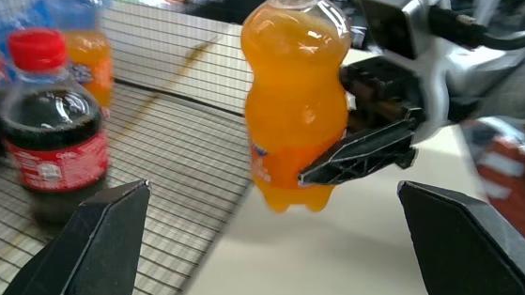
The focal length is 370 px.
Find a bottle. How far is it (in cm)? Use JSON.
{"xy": [52, 119], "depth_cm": 22.3}
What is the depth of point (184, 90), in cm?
48.1
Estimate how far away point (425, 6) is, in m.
0.21
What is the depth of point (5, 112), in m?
0.23
